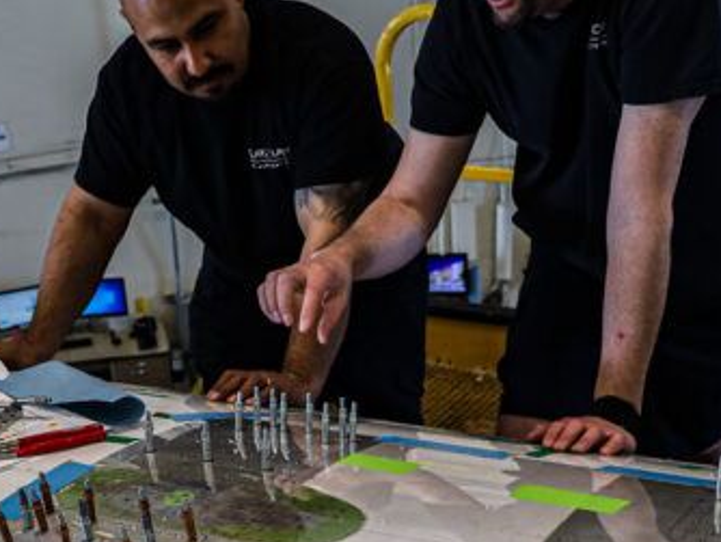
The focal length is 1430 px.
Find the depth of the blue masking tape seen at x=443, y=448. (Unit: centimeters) approximately 158.2 cm
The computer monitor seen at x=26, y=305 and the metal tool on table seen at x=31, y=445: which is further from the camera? the computer monitor
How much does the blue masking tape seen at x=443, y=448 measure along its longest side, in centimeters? approximately 14.4 cm
